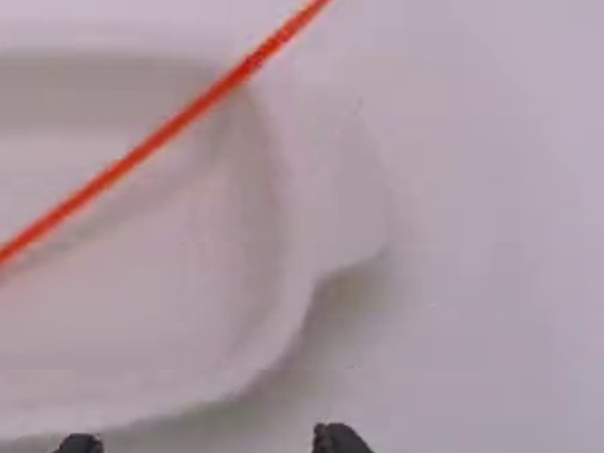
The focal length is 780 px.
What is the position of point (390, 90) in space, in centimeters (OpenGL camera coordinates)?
(3.5, 5.5, -31.9)

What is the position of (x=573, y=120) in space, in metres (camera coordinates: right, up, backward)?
(0.104, 0.042, -0.316)

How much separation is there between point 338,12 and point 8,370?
0.209 m

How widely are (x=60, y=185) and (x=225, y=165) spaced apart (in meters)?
0.060

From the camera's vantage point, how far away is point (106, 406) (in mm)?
192

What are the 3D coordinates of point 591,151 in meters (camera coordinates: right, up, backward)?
(0.108, 0.028, -0.306)

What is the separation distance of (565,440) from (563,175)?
0.336 ft

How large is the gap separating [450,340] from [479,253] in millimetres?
37

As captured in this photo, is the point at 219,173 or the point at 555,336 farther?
the point at 219,173

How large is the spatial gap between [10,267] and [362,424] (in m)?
0.125

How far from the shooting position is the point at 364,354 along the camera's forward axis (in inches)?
9.79

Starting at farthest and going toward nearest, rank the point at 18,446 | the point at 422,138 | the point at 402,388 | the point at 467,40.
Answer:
the point at 467,40 → the point at 422,138 → the point at 402,388 → the point at 18,446

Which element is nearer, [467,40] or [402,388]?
[402,388]

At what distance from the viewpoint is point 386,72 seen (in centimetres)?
32.6

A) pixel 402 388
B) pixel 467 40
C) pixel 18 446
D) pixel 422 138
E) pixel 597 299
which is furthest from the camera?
pixel 467 40

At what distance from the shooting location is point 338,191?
0.794ft

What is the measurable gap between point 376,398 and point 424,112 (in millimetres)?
123

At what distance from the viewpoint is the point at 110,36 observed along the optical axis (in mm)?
272

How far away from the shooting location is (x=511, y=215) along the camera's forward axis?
28.5 cm

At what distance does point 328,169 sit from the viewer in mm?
246

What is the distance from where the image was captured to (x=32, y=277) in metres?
0.253

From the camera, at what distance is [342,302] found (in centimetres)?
25.9

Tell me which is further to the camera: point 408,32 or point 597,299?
point 408,32
